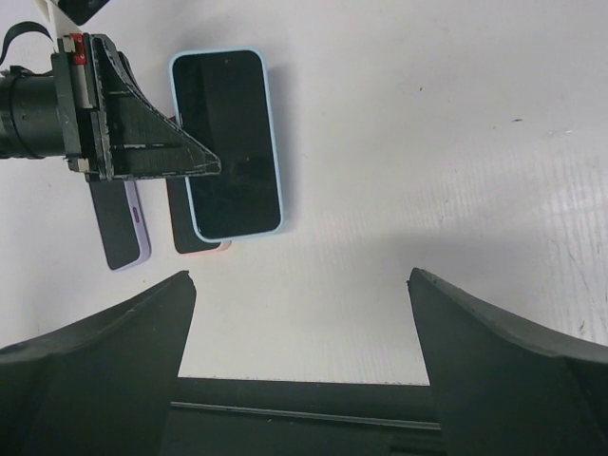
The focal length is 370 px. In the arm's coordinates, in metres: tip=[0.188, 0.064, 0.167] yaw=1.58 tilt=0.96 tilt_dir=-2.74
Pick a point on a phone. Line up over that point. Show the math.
Phone: pixel (220, 85)
Going straight down, the gripper lands at: (402, 251)
Error right in the picture: about -0.142 m
Error up in the picture: about 0.139 m
Picture right, in the arm's axes = (cos(yaw), sin(yaw)) = (cos(1.58), sin(1.58)) = (-0.009, 1.000)
Picture up, in the arm's axes = (-sin(yaw), cos(yaw)) = (-1.000, -0.009)
Move = error right * picture right + error up * picture up = -0.142 * (-0.009, 1.000) + 0.139 * (-1.000, -0.009) = (-0.138, -0.143) m
Target = tip + move = (0.188, 0.064) + (-0.138, -0.143) = (0.050, -0.079) m
Length of the move = sqrt((-0.138)^2 + (-0.143)^2) = 0.199 m
Lined up to begin with (within 0.02 m)? 0.199 >= 0.02, so no
